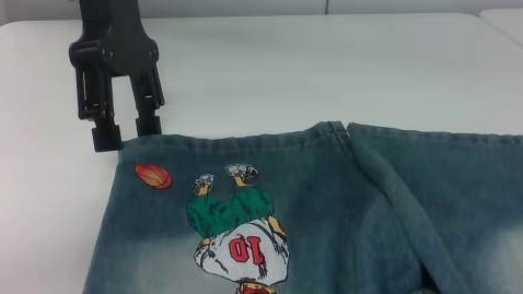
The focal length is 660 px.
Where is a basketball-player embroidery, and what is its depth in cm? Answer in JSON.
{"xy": [243, 249], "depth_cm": 43.0}
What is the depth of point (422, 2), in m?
0.88
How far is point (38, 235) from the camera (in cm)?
43.7
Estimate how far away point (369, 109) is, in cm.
60.9
